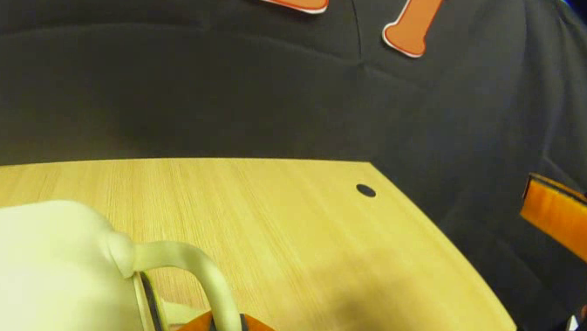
how far between pixel (x=428, y=279) and pixel (x=213, y=99)
1: 7.3in 2: 21.4in 3: 12.5in 4: 4.3in
Answer: 2
What distance separates pixel (x=112, y=153) from the camera?
1: 11.8in 2: 37.5in 3: 25.5in 4: 17.3in
Answer: 4
Camera distance of pixel (x=31, y=166)?
1: 51.0in 2: 15.0in 3: 27.7in 4: 93.9in
Answer: 2
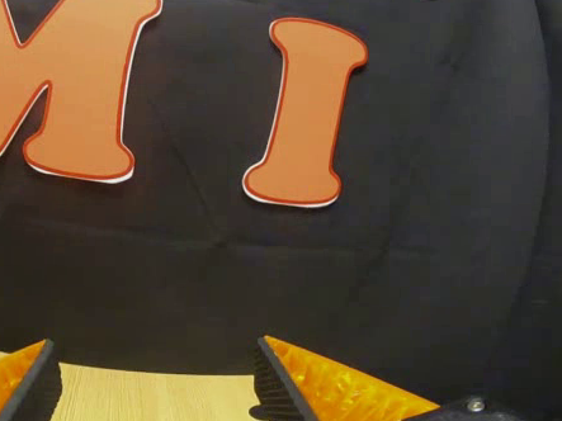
how far between pixel (x=173, y=28) and pixel (x=425, y=132)
1: 38.3in 2: 19.2in
Answer: 2
What distance separates pixel (x=425, y=132) from the camera?
1: 42.7in 2: 18.7in 3: 64.5in 4: 28.3in
Answer: 4
Camera distance of pixel (x=239, y=387)?
1: 13.0in 2: 56.5in 3: 27.1in
Answer: 3
